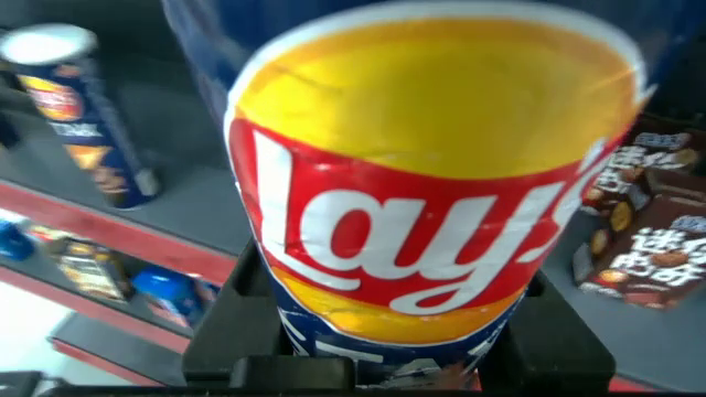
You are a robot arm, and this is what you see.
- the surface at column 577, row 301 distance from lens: 14.7 inches.
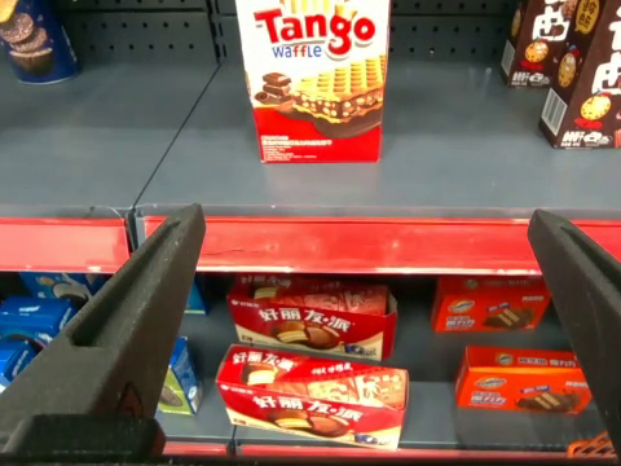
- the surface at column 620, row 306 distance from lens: 3.2 inches.
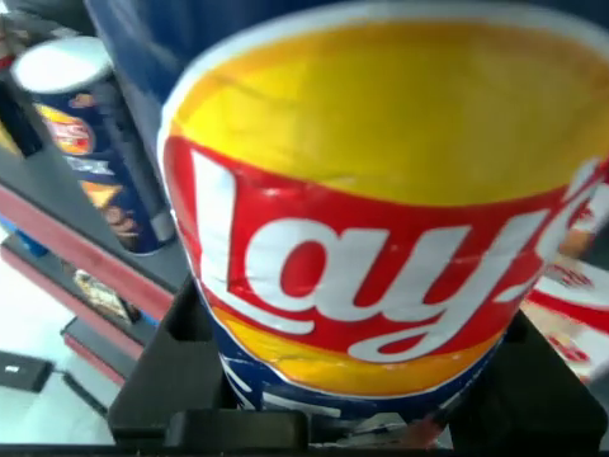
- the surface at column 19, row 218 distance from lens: 20.2 inches.
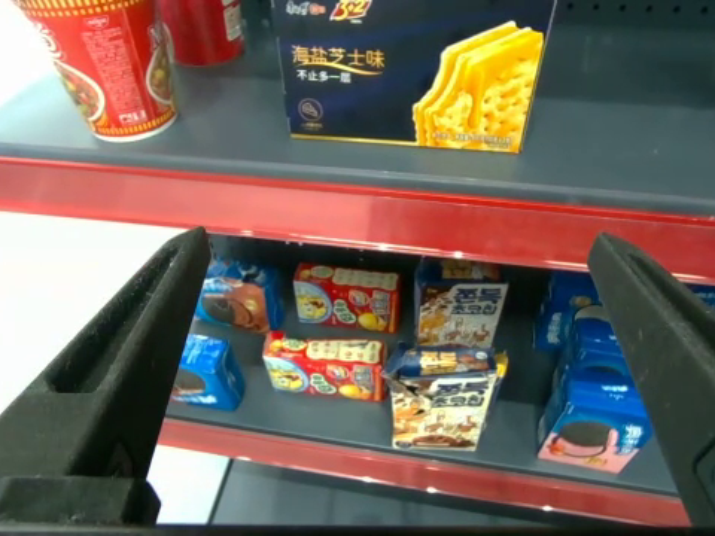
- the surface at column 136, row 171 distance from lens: 14.6 inches.
